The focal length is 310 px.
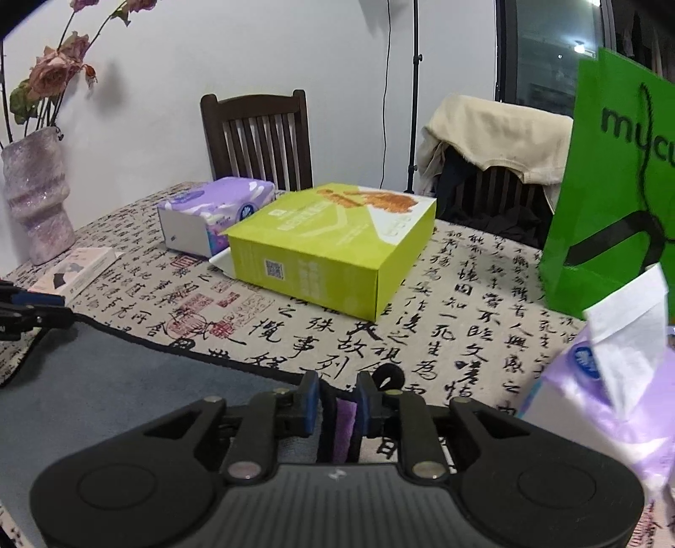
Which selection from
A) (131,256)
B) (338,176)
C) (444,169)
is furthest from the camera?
(338,176)

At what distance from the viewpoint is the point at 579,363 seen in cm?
12.6

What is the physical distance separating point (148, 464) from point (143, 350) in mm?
210

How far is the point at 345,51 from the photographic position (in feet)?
3.45

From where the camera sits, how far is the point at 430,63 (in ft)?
3.81

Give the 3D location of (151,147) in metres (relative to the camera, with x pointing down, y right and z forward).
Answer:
(-0.392, -0.472, 0.613)

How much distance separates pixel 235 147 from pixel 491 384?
89.6cm

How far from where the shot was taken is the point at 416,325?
0.847ft

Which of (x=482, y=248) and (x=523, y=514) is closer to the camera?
(x=523, y=514)

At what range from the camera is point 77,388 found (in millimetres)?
172

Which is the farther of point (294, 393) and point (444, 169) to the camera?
point (444, 169)

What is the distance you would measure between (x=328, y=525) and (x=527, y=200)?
47.52 inches

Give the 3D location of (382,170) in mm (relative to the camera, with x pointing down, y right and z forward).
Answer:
(-714, 233, 1573)

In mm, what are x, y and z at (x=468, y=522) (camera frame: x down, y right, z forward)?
(37, 22, 40)

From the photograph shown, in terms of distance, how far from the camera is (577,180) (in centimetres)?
22.9

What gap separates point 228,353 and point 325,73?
1.25m

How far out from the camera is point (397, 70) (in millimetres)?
1200

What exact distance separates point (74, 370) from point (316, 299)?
0.23 m

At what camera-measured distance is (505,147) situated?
885 mm

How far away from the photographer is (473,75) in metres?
1.17

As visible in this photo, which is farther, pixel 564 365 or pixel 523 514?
pixel 564 365

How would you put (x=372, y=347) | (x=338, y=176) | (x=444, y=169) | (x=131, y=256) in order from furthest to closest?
(x=338, y=176), (x=444, y=169), (x=131, y=256), (x=372, y=347)

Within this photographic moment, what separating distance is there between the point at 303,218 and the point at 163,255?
0.21 meters
